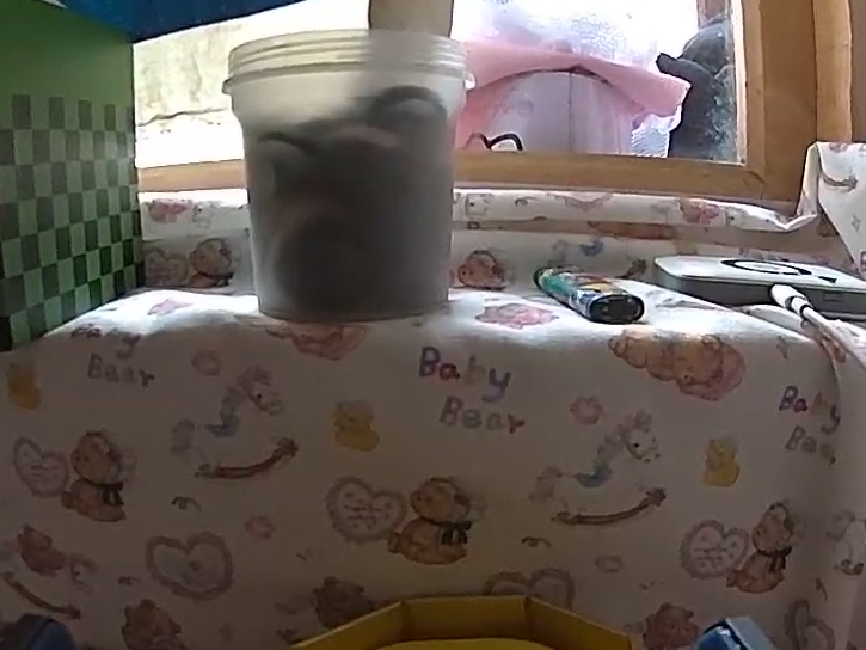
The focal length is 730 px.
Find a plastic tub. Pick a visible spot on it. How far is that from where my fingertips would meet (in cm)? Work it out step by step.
Where the fingertips would meet: pixel (394, 611), depth: about 12.9 cm
Plastic tub: pixel (343, 118), depth: about 23.8 cm
Ahead = object depth - fingertip depth = 23.8 - 12.9 = 10.9 cm
Right of the fingertips: about -1.7 cm
Down from the fingertips: about -13.6 cm
Straight-line distance = sqrt(ahead^2 + right^2 + down^2) = sqrt(10.9^2 + (-1.7)^2 + (-13.6)^2) = 17.5 cm
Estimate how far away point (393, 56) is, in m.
0.229
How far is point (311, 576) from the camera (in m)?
0.271
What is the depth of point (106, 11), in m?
0.300
